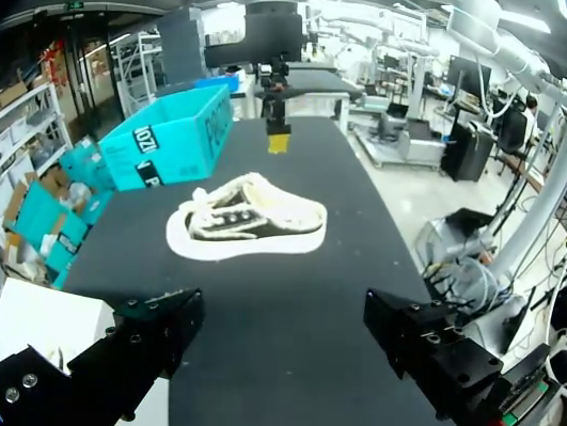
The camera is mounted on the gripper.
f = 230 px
Q1. Need to know if pixel (146, 94) is further from the camera than pixel (180, 314).
A1. yes

Q2. I need the actual distance from pixel (96, 257) to pixel (408, 217), not the on-screen one.
A2. 1.65 meters

Q3. Could you estimate how far pixel (96, 257) is from the camera?
A3. 0.34 meters

Q4. Could you estimate how far pixel (368, 115) is from the camera?
A4. 2.88 meters

